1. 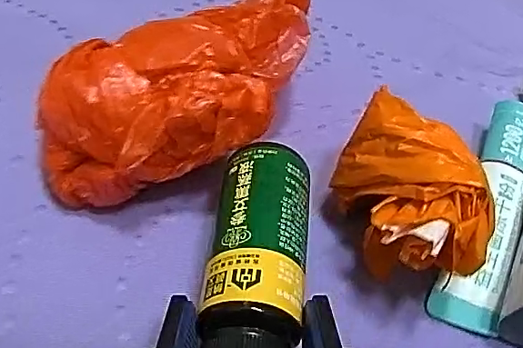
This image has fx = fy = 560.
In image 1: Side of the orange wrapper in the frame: right.
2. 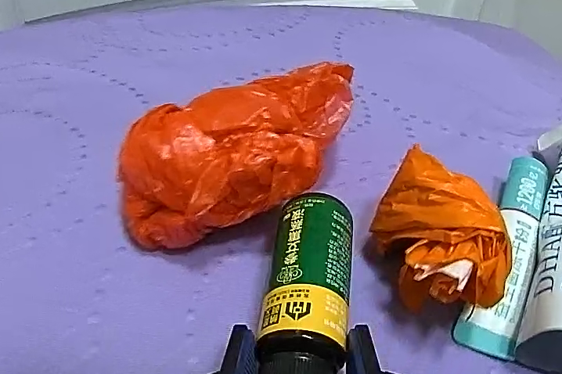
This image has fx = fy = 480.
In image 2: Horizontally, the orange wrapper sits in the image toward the right.
